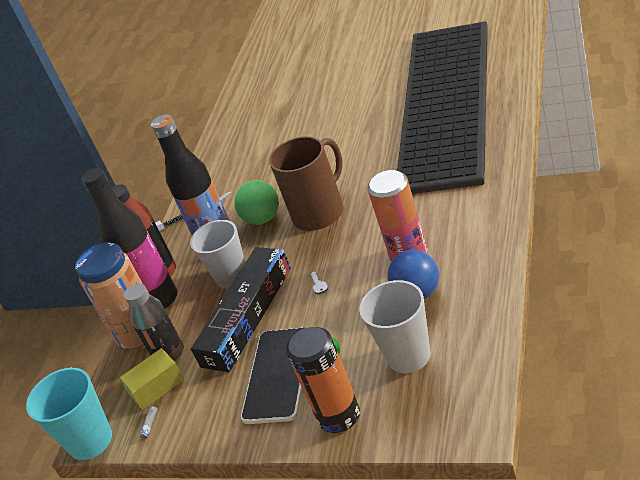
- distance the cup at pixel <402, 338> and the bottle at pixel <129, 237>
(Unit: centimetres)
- The 3D distance between the cup at pixel <402, 338> and the bottle at pixel <129, 237> comes to 41 centimeters.
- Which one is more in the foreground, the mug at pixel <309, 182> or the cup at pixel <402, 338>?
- Between the mug at pixel <309, 182> and the cup at pixel <402, 338>, the one more in the foreground is the cup.
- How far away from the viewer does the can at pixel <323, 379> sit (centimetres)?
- The z-distance from the camera to the can at pixel <323, 379> is 113 centimeters.
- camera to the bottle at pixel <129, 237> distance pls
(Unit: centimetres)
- Relative to the camera, the bottle at pixel <129, 237> sits at a depth of 137 centimeters.
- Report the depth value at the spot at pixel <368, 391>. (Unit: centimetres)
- The camera sees the spot at pixel <368, 391> at a depth of 123 centimeters.
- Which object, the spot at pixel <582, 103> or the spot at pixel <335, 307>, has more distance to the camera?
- Of the spot at pixel <582, 103> and the spot at pixel <335, 307>, the camera is farther from the spot at pixel <582, 103>.
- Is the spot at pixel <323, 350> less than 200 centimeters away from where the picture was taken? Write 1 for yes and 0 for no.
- 1
